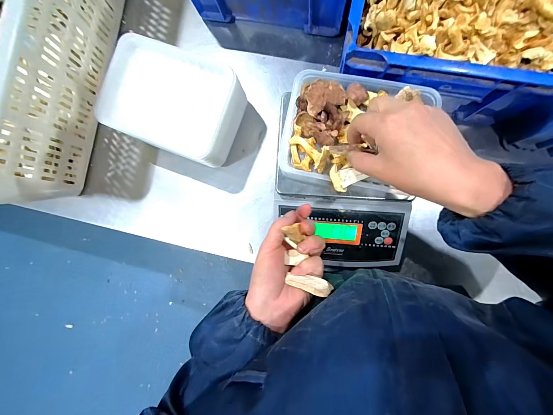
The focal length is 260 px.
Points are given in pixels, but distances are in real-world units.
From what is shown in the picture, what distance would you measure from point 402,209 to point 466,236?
135mm

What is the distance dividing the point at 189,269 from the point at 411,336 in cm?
115.8

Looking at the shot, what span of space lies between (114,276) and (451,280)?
1.340m

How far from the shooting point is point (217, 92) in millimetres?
362

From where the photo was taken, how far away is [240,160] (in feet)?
1.458

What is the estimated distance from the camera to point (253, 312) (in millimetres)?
262

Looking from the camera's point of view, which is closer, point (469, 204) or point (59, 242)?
point (469, 204)

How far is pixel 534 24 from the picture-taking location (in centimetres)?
29.6

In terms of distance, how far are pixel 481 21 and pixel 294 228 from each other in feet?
1.033

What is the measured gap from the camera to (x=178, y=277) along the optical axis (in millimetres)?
1197

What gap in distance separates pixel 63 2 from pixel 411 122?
0.472 meters

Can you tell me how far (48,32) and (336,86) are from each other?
38.2 centimetres

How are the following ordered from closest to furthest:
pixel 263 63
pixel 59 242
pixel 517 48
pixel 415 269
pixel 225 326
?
pixel 225 326 → pixel 517 48 → pixel 415 269 → pixel 263 63 → pixel 59 242

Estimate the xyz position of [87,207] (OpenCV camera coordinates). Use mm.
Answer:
(-333, 1, 453)

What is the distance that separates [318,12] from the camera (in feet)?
1.332

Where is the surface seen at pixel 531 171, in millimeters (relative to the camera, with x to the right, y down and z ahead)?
(195, -28, 196)

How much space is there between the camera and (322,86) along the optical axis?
31.0 centimetres

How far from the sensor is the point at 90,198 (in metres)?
0.448

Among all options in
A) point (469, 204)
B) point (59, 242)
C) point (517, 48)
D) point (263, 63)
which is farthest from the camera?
point (59, 242)

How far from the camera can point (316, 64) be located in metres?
0.439

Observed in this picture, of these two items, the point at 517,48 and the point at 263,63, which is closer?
the point at 517,48

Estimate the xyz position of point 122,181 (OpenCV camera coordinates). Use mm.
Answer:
(-271, -46, 454)

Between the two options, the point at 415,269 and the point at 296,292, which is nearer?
the point at 296,292
